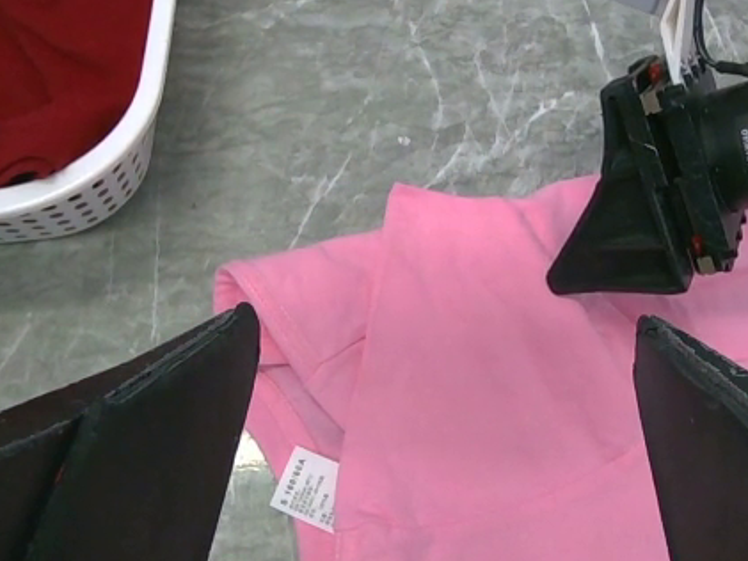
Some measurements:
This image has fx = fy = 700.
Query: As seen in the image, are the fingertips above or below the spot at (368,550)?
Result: Above
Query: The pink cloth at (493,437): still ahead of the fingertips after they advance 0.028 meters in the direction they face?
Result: Yes
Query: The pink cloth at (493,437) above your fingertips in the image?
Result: No
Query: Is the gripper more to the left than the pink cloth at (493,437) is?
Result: Yes
